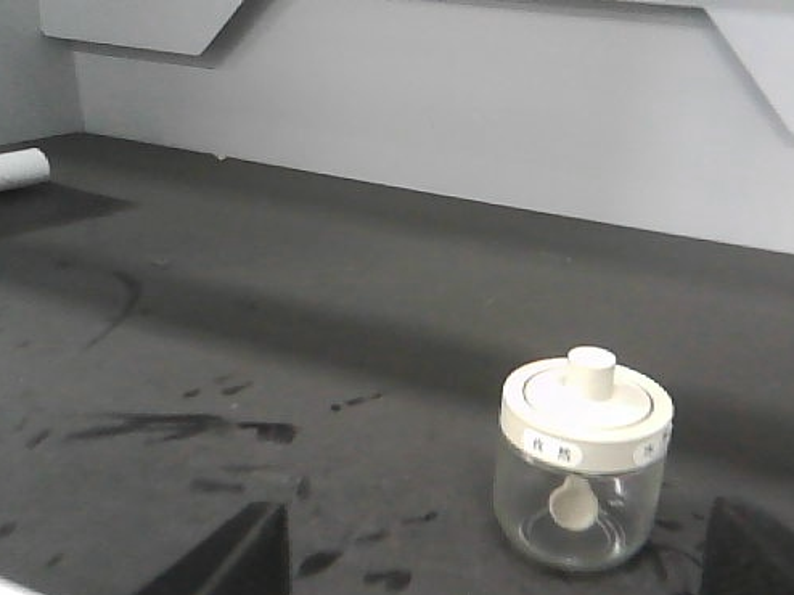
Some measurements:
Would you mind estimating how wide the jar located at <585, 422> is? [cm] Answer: Approximately 7.7 centimeters.
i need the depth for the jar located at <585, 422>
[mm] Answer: Approximately 354 millimeters.
